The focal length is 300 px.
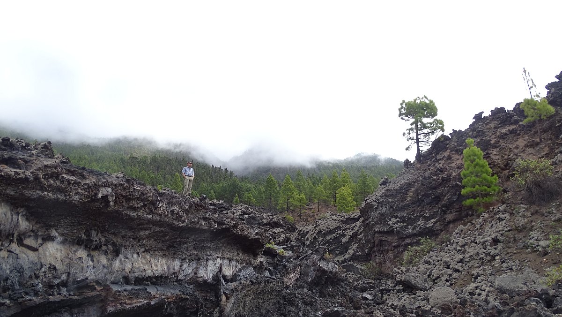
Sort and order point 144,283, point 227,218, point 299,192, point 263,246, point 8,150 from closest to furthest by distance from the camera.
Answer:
point 8,150 → point 144,283 → point 227,218 → point 263,246 → point 299,192

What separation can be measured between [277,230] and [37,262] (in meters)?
33.1

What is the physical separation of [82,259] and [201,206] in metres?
4.66

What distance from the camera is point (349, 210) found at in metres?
45.5

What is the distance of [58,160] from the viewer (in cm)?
873

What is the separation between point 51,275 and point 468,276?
18361 millimetres

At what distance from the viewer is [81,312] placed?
299 inches

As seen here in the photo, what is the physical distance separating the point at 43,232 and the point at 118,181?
87.4 inches

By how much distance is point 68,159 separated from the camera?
9469mm

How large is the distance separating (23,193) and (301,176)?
63.8 metres

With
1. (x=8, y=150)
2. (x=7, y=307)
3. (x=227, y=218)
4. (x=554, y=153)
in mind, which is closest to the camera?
(x=7, y=307)

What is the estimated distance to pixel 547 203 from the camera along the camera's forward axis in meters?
17.2

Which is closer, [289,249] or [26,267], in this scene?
[26,267]

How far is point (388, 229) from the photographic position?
82.0 ft

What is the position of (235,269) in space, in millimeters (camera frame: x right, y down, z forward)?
(-2066, 5085, 13711)

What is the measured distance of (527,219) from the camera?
1694 cm

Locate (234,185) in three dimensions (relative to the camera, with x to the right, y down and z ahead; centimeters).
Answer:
(-994, 590, 6462)

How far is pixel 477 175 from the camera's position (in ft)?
70.7

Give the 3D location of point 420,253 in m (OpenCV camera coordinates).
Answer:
(10.04, 6.87, 21.61)

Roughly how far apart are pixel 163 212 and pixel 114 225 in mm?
1535

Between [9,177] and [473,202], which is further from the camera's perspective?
[473,202]

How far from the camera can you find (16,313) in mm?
6500

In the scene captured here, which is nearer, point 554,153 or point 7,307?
point 7,307
